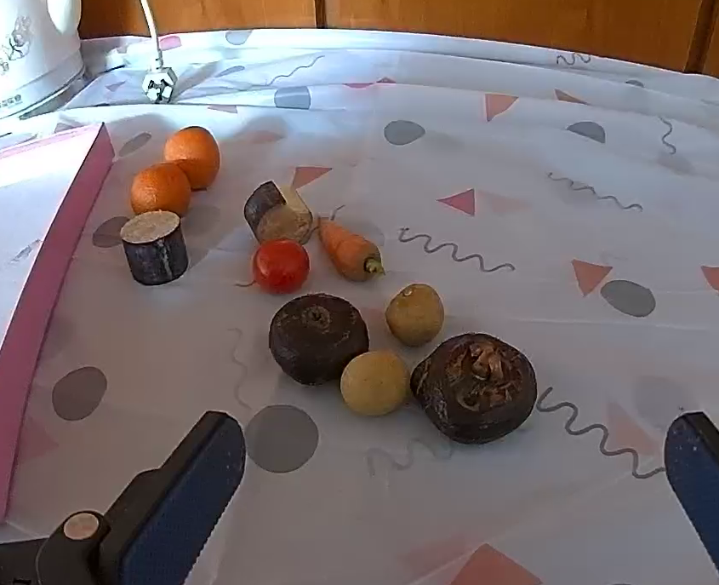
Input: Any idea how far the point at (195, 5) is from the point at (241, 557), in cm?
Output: 54.0 cm
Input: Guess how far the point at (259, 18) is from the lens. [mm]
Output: 494 mm
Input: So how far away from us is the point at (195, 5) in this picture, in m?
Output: 0.497 m
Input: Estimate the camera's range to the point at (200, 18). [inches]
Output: 19.9 in
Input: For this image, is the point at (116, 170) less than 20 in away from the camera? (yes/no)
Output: Yes
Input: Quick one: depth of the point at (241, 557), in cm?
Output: 16.6 cm
